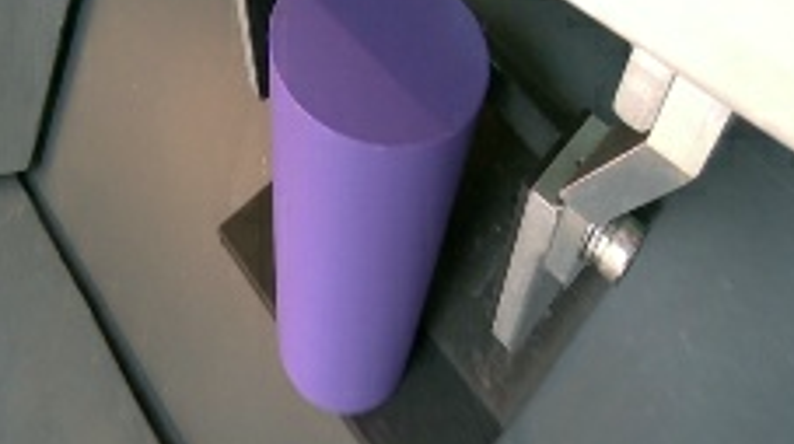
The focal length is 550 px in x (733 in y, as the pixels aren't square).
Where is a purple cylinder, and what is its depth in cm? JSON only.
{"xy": [383, 71], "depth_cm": 11.7}
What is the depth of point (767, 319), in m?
0.16
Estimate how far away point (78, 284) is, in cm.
34.1
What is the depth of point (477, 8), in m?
0.20
